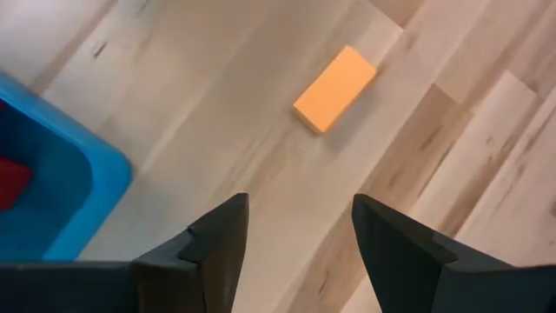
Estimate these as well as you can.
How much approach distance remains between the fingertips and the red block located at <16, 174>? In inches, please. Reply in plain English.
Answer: Ignoring sideways offset, the red block located at <16, 174> is ahead of the fingertips along the gripper's pointing direction by 2.5 inches.
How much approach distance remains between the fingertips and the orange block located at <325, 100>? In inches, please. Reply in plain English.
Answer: Ignoring sideways offset, the orange block located at <325, 100> is ahead of the fingertips along the gripper's pointing direction by 4.0 inches.
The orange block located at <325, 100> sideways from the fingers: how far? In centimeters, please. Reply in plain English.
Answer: The left/right displacement of the orange block located at <325, 100> relative to the tool tip is 2.1 centimeters to the right.
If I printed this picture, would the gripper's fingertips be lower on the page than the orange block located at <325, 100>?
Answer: Yes.
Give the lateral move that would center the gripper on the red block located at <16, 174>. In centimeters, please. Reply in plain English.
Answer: The off-center distance of the red block located at <16, 174> from the gripper centerline is 17.7 centimeters to the left.
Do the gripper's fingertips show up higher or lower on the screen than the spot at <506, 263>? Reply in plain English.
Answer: The gripper's fingertips are higher in the photo.
